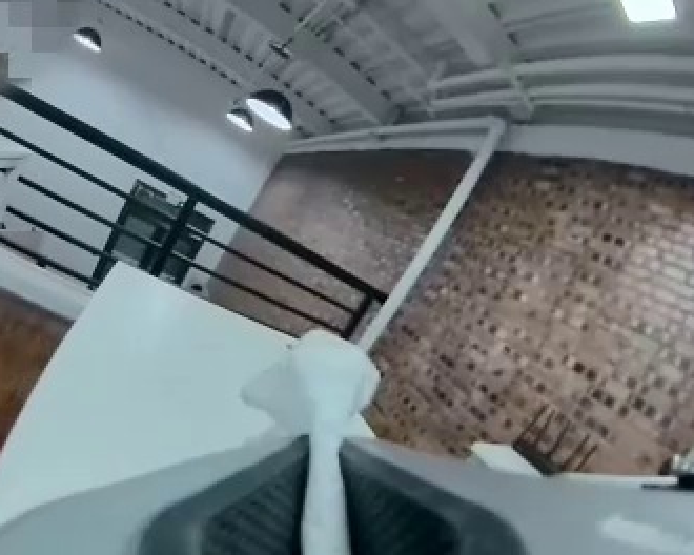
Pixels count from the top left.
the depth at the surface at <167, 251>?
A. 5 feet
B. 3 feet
A.
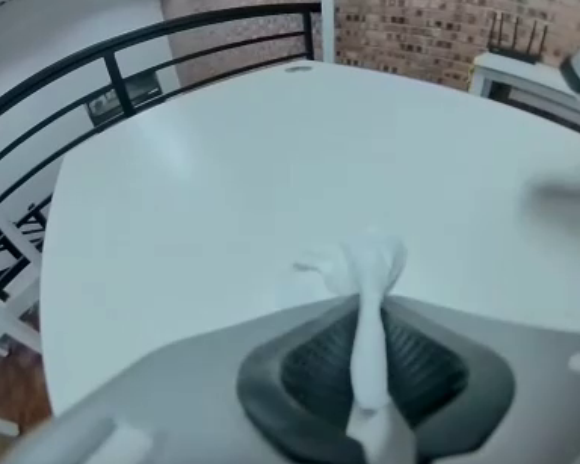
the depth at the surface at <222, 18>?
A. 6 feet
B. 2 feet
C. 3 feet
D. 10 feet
C.
